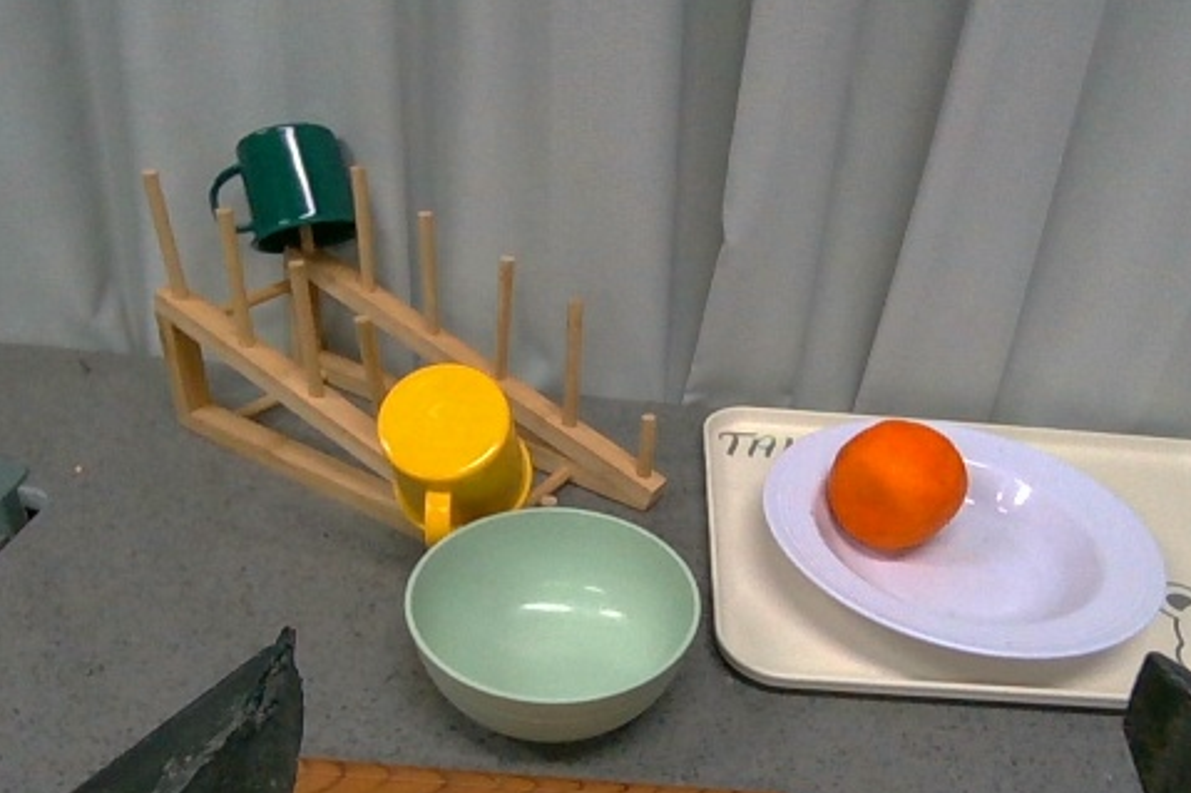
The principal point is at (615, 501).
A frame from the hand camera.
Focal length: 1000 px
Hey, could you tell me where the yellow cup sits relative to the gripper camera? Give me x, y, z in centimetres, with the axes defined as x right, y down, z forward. -8.4, -3.3, 49.8
